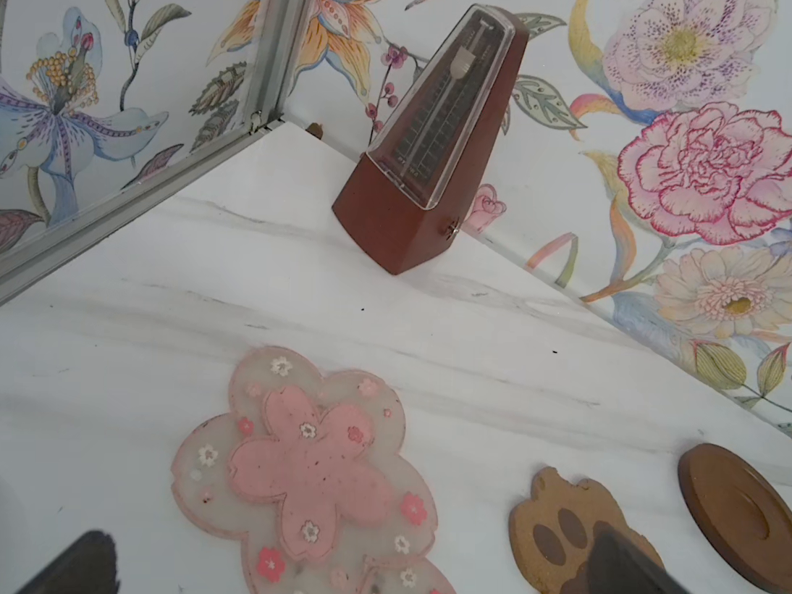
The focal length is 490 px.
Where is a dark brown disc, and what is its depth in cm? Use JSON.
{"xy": [747, 522], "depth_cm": 38.6}
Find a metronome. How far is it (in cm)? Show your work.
Position in the image: (405, 199)
Edge pixels: (396, 111), (485, 164)
Apparent size = √((485 - 396)² + (164 - 111)²) = 104 px
Real size ≈ 8.9 cm
Distance = focal length · real size / apparent size = 490 · 8.9 / 104 = 41.9 cm
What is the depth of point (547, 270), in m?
0.570
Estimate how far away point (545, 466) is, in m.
0.359
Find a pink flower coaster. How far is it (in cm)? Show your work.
Position in the image: (294, 477)
Edge pixels: (231, 380), (378, 563)
Apparent size = √((378 - 231)² + (563 - 380)²) = 235 px
Real size ≈ 13.2 cm
Distance = focal length · real size / apparent size = 490 · 13.2 / 235 = 27.5 cm
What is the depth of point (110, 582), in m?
0.094
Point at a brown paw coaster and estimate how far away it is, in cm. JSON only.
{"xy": [554, 519], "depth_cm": 32.6}
